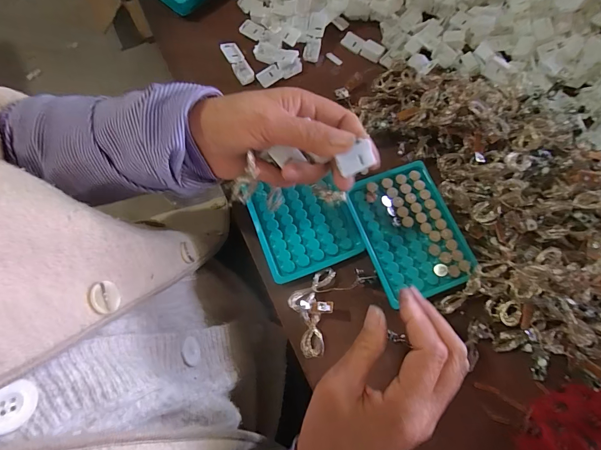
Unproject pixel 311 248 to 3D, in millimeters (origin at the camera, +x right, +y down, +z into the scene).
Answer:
(12, 24, 339)

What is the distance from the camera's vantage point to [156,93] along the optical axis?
9.74 inches

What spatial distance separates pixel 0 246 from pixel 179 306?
15.6cm

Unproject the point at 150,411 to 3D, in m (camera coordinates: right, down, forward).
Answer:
(-0.101, 0.125, 0.228)

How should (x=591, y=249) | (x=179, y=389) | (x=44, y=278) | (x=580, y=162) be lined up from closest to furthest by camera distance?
1. (x=44, y=278)
2. (x=179, y=389)
3. (x=591, y=249)
4. (x=580, y=162)

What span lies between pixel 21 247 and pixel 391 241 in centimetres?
28.6

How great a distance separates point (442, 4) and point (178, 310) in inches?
18.76

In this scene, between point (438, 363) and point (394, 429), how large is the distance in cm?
4.7

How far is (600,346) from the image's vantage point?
11.91 inches

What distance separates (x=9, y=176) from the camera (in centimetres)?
22.1

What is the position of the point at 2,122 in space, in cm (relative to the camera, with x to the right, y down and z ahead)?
(-25.1, -8.7, 29.0)

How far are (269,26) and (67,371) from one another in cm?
41.7

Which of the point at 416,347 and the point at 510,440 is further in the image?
the point at 510,440

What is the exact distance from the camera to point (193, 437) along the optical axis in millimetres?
240

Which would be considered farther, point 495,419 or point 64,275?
point 495,419

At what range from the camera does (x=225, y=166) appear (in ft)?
0.905

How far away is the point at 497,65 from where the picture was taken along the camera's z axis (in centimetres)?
38.0

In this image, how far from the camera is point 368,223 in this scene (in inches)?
13.30

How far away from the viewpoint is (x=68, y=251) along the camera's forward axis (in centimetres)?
22.2

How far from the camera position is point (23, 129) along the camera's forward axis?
0.285 metres

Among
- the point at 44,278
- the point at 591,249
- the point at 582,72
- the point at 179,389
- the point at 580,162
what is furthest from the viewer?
the point at 582,72

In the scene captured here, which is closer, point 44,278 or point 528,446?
point 44,278

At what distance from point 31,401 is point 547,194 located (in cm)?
42.0
